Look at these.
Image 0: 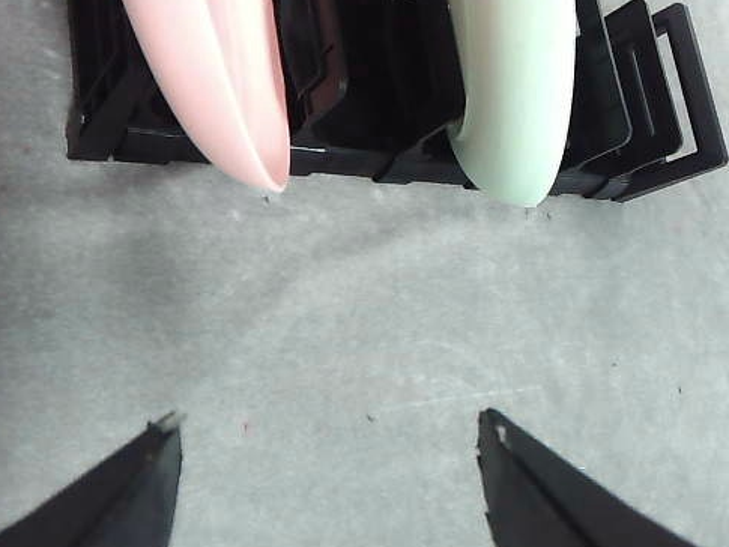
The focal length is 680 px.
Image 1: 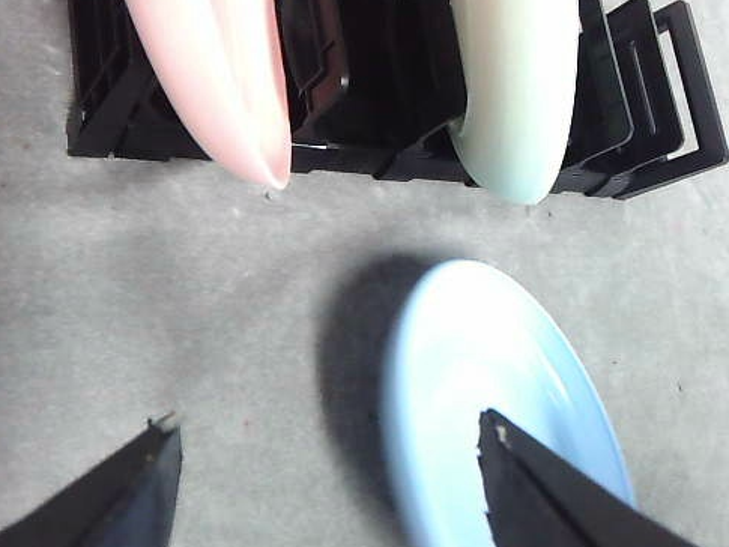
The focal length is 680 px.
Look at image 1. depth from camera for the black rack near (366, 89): The image puts the black rack near (366, 89) at a depth of 361 millimeters.
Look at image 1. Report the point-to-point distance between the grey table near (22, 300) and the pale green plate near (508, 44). The distance separating the grey table near (22, 300) and the pale green plate near (508, 44) is roughly 205 millimeters.
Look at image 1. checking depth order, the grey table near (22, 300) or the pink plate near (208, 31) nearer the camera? Comparing how far the grey table near (22, 300) and the pink plate near (208, 31) are from the camera, the nearer is the pink plate.
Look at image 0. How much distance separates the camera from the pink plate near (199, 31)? The camera's distance to the pink plate near (199, 31) comes out to 174 millimeters.
